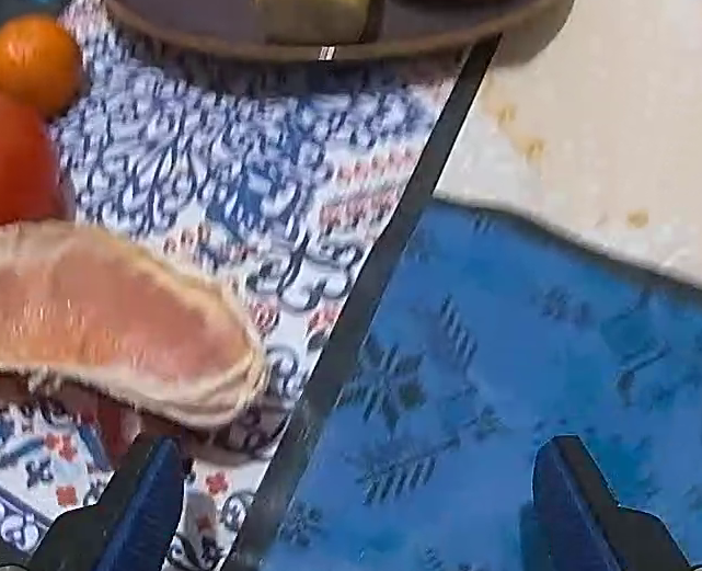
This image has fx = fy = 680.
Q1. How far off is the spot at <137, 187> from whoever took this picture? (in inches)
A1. 7.5

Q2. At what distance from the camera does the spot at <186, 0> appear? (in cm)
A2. 23.9

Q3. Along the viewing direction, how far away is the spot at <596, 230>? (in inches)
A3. 7.1

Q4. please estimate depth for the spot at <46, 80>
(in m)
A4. 0.201

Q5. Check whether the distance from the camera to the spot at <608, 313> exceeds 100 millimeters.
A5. Yes.

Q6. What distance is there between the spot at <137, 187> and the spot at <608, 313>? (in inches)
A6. 5.3

